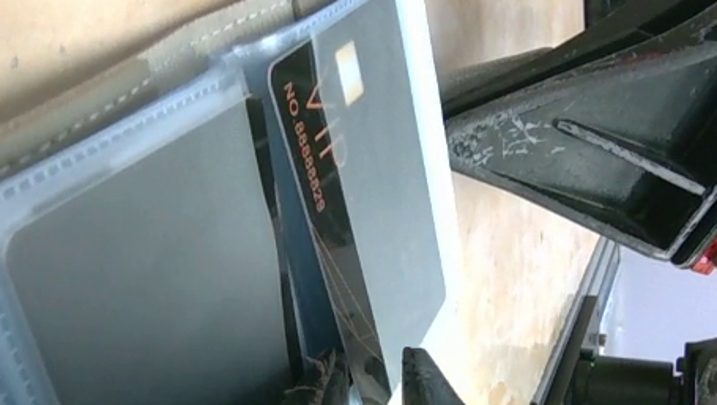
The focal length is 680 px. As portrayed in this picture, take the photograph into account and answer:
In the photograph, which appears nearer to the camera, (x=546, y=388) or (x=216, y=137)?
(x=216, y=137)

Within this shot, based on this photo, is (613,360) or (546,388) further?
(613,360)

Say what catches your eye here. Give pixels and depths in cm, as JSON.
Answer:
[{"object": "black card", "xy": [320, 193], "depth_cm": 13.3}, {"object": "grey cards", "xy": [142, 295], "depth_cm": 9.6}]

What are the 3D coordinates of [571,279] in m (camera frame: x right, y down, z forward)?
(0.149, 0.054, 0.471)

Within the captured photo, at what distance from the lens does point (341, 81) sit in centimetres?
13.9

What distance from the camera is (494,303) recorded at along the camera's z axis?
29.0cm

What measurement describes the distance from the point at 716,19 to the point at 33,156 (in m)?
0.168

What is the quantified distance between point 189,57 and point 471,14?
0.163 meters

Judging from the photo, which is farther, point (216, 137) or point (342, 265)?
point (342, 265)

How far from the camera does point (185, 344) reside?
0.339ft

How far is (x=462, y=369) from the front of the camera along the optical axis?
0.253m

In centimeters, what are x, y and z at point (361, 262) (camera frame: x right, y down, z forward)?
(0.1, 1.3, 14.5)

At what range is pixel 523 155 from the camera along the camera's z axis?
0.637 feet

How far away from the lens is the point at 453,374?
0.246 m

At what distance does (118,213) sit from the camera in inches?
3.64

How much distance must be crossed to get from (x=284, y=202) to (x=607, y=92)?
0.346 ft

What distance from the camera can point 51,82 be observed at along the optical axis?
92 mm

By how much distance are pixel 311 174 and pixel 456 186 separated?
0.119m
